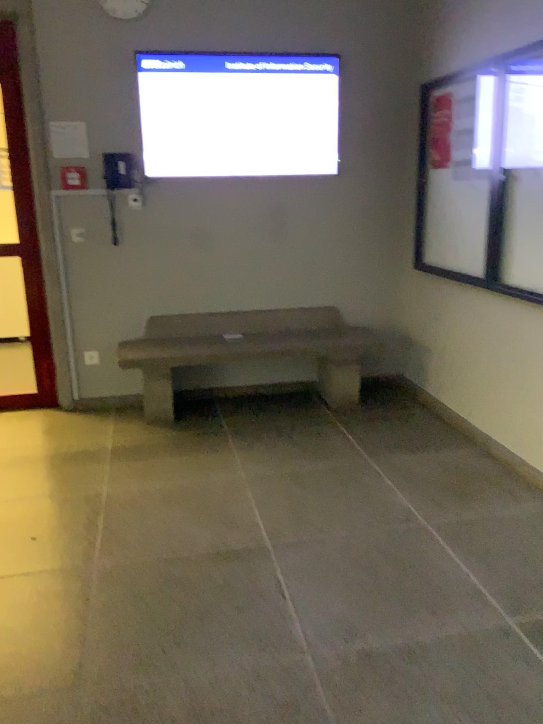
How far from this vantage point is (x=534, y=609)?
223 cm

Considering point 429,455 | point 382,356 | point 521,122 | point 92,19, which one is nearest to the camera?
point 521,122

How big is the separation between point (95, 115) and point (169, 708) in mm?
3372

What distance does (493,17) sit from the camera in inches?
130

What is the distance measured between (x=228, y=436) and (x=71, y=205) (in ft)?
5.75

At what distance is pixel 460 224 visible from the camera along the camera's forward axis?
3.74 meters

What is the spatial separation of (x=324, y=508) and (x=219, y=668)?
3.63ft

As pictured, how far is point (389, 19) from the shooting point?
13.8 feet

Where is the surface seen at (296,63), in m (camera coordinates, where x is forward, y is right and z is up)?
(4.10, 0.16, 1.87)

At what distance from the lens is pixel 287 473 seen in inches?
132

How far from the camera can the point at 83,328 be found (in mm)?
4312

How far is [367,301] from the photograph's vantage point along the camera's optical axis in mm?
4642

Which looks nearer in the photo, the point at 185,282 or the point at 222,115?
the point at 222,115

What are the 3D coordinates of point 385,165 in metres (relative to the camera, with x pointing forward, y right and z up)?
(4.42, 0.77, 1.33)

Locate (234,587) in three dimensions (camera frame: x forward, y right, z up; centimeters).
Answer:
(241, -14, -83)

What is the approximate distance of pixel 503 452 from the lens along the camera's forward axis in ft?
11.2

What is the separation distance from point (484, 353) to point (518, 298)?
1.53ft

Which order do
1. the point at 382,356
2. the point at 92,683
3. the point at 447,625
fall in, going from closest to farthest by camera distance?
the point at 92,683
the point at 447,625
the point at 382,356

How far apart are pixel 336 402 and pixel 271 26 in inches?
94.7

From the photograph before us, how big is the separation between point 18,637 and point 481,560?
5.55 ft

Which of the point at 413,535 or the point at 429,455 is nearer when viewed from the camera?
the point at 413,535

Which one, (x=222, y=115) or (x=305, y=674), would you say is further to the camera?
(x=222, y=115)

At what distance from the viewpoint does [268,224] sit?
4.37 meters
